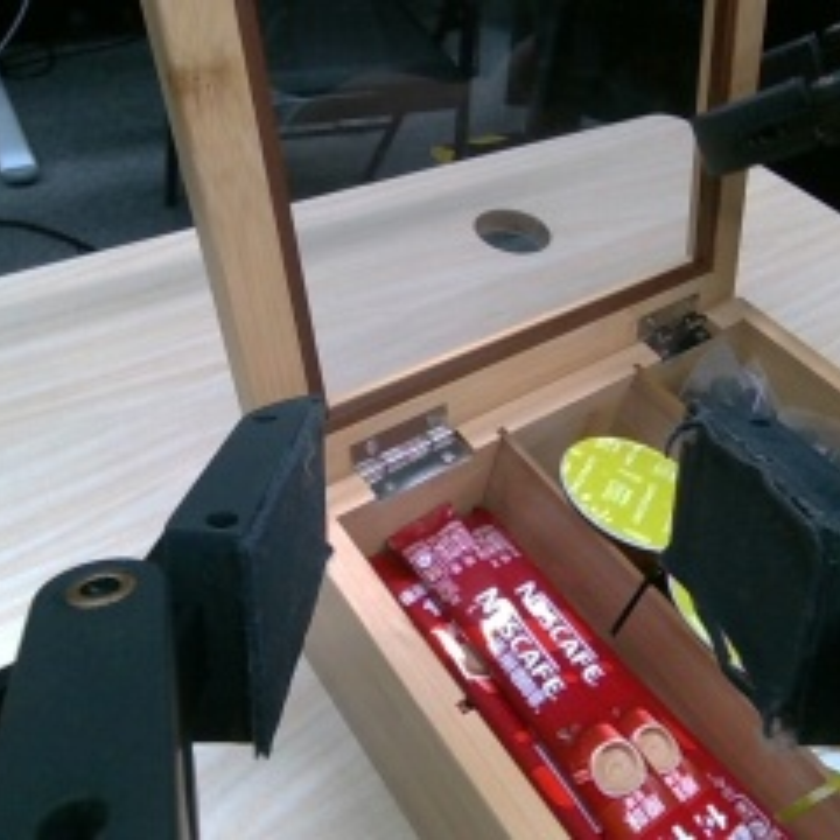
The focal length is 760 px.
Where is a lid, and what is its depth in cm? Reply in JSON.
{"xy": [442, 281], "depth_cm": 24.8}
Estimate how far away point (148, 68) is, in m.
1.915
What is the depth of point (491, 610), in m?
0.236
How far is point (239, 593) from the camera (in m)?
0.073
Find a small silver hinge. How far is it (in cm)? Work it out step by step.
Location: (411, 449)
Endpoints: (398, 428), (423, 478)
Size in pixels = √((423 - 398)² + (478 - 428)²) = 56 px
Real size ≈ 1.8 cm
Distance from the camera = focal length · real size / size in pixels = 760 · 1.8 / 56 = 24.4 cm
